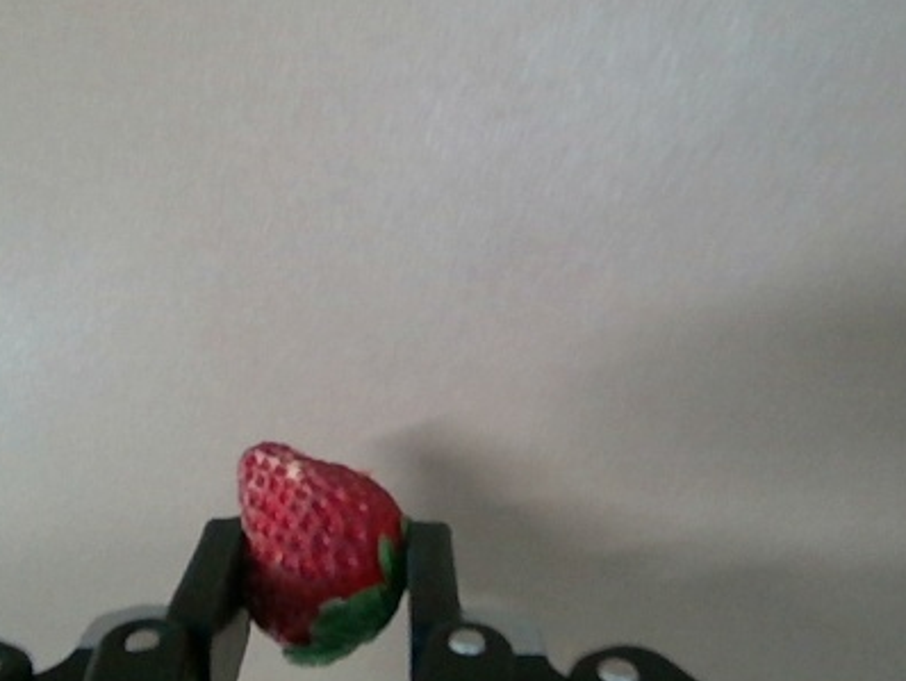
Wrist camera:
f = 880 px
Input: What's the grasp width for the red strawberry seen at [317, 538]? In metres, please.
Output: 0.027 m
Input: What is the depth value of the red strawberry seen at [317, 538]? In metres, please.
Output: 0.144 m
